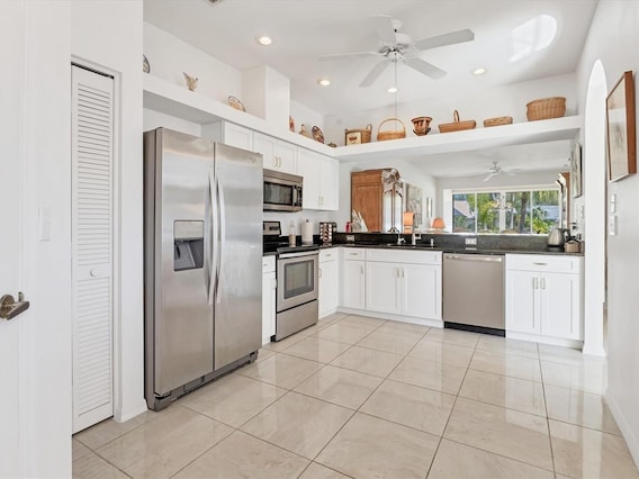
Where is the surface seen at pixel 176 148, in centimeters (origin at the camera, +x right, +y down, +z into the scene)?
(-93, -59, 228)

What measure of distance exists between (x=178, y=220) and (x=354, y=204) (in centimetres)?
334

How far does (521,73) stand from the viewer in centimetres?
386

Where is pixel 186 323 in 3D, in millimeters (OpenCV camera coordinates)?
(-897, 565, 2367)

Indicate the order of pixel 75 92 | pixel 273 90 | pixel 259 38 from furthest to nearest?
1. pixel 273 90
2. pixel 259 38
3. pixel 75 92

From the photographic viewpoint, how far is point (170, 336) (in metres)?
2.28

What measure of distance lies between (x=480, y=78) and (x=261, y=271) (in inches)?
130

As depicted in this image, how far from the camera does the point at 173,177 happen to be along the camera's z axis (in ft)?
7.46

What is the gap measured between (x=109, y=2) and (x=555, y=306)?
14.1 ft

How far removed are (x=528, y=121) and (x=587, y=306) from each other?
1.93m

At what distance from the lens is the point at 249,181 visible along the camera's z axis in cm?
286

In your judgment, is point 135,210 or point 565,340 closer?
point 135,210

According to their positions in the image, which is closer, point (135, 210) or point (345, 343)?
point (135, 210)

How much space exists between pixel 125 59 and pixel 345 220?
3.66 meters

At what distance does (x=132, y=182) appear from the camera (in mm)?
2152

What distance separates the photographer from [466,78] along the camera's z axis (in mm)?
3966

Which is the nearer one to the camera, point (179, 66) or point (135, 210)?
point (135, 210)

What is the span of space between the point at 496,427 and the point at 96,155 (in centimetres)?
280

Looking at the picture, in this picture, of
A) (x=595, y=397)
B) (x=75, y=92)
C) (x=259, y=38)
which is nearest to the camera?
(x=75, y=92)

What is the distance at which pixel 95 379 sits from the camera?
2.04 m

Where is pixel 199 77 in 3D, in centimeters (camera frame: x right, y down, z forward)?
(-118, -160, 346)

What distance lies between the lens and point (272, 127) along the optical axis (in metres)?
3.80

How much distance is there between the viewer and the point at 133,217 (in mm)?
2166
